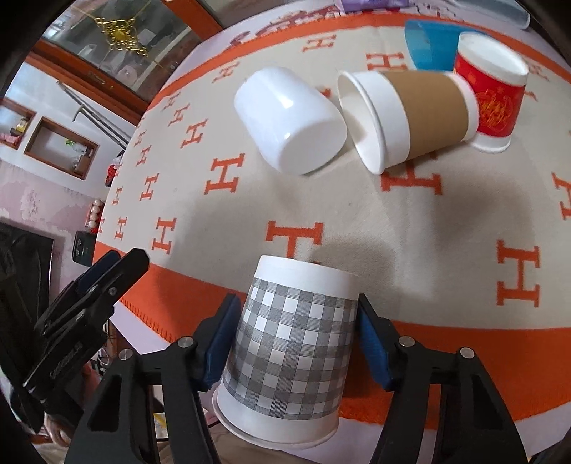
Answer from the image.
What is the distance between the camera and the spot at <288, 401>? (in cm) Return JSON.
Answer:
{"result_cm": 7.1}
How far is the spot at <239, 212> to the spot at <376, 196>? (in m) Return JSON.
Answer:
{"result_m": 0.115}
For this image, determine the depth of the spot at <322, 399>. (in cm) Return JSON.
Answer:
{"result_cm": 7.5}
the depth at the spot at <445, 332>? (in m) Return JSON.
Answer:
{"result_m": 0.105}
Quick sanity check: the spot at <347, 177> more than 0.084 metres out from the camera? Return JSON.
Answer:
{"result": true}
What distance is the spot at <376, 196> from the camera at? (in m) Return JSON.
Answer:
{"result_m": 0.143}
